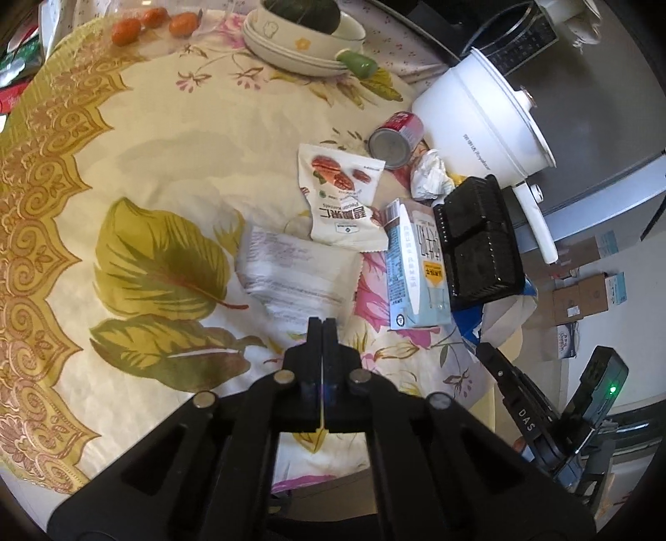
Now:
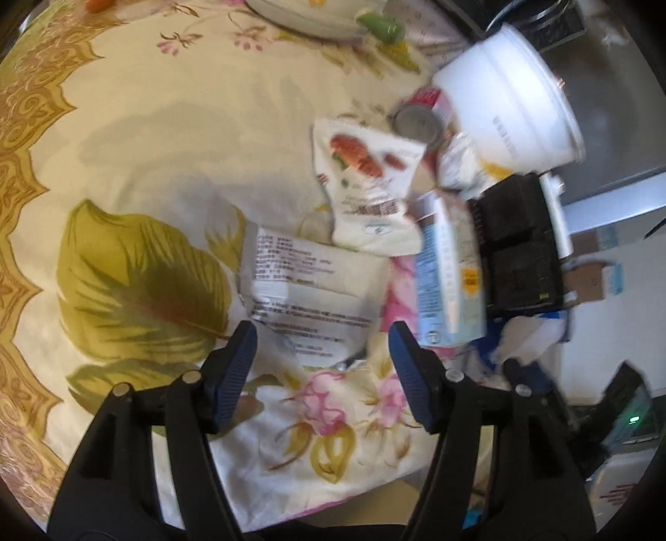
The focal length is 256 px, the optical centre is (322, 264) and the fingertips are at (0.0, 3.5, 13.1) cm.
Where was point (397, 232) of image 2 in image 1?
[365, 231]
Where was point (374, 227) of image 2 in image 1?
[344, 227]
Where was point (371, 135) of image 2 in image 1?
[344, 155]
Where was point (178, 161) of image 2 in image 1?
[194, 175]
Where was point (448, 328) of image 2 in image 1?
[411, 311]
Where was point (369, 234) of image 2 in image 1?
[341, 233]
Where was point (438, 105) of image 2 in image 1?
[406, 128]
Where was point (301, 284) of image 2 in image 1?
[282, 267]
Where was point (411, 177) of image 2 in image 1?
[375, 188]
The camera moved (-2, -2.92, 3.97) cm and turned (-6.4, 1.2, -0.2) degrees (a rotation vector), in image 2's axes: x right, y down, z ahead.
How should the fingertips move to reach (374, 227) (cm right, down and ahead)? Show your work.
Match in image 1: (344, 227)
Lens distortion: small
Without the rotation = (344, 227) rotated by (6.4, -1.2, 0.2) degrees = (339, 197)
Shift in x = 339 - 374 = -35 px
Pixels from centre = 339 - 322 = 17 px
Depth = (focal length * move right - pixels from centre * move ahead) / shift = (256 * (-2) - 17 * 3.97) / (-35) = (-512 - 67.49) / (-35) = -579.49 / (-35) = 16.6 cm
Right of the camera = (x - centre x) * depth / focal length = (374 - 322) * 16.6 / 256 = 3.4 cm
Down from the camera = (y - centre y) * depth / focal length = (227 - 264) * 16.6 / 256 = -2.4 cm
From the fingertips = (right, down, depth) - fingertips = (3.4, -2.4, 16.6) - (0.0, 3.5, 13.1) = (3.4, -5.9, 3.5) cm
Would closing now pinch that exact spot? no
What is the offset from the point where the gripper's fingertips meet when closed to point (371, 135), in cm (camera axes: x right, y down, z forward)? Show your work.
Match in image 1: (344, 155)
Lens distortion: too large to triangulate
Depth: about 15.9 cm
Right of the camera: about 3.4 cm
Down from the camera: about -9.0 cm
From the fingertips = (right, down, depth) - fingertips = (3.4, -9.0, 15.9) - (0.0, 3.5, 13.1) = (3.4, -12.5, 2.8) cm
Would closing now pinch that exact spot? no
